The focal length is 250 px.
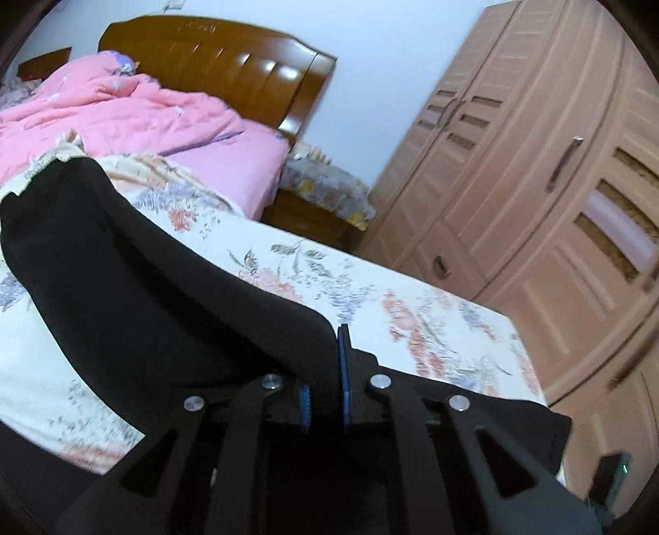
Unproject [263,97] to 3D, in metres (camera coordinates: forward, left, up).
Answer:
(1.128, 0.358, 0.957)

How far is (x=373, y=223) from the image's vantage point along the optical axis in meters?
1.496

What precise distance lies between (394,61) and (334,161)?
806mm

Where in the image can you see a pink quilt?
[123, 107]

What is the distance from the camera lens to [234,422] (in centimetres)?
5.8

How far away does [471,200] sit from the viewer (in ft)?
2.599

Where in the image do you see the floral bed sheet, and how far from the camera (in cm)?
[411,296], 37.8 cm

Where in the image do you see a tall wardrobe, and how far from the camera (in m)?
(535, 185), 0.533 m

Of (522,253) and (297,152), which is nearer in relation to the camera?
(522,253)

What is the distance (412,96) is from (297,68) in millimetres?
728

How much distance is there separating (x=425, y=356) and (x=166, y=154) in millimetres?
774

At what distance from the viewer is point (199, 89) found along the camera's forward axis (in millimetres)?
1022

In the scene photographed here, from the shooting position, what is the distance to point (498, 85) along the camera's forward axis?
2.282 feet

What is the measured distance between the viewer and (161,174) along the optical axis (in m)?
0.425

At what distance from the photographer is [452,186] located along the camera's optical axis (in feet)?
3.001

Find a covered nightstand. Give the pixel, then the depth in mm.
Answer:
[325,194], 1278 mm

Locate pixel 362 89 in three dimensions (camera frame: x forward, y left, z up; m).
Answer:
(1.256, -0.207, 1.110)

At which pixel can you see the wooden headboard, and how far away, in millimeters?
(227, 70), 1001 millimeters

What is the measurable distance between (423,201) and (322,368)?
1.138 metres

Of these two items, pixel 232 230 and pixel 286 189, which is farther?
pixel 286 189

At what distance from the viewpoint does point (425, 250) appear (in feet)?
3.195

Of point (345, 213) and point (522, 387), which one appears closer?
point (522, 387)
